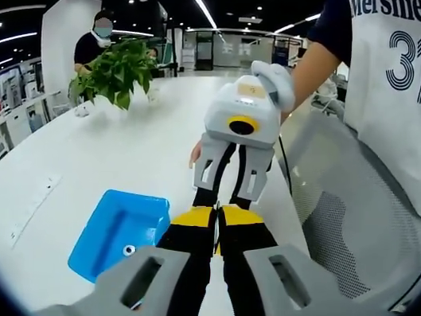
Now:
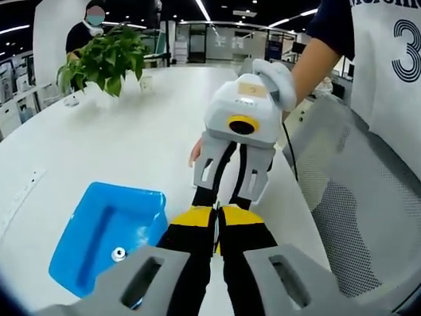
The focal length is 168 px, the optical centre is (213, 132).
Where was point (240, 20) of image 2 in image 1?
[246, 26]
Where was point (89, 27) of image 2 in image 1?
[97, 38]
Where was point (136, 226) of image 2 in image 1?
[144, 227]
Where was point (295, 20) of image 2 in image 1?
[300, 25]
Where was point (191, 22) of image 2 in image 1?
[197, 30]
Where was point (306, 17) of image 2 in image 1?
[311, 22]
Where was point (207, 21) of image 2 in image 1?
[213, 28]
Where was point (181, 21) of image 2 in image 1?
[188, 29]
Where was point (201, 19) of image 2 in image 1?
[208, 26]
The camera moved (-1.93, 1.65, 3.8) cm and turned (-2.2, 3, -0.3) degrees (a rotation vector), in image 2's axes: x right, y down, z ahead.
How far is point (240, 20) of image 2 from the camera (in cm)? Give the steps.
Match in image 1: (246, 26)
Lens distortion: too large to triangulate
Depth ≈ 471.9 cm
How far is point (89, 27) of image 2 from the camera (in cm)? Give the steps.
Match in image 1: (97, 38)
Lens distortion: too large to triangulate
Depth ≈ 88.6 cm
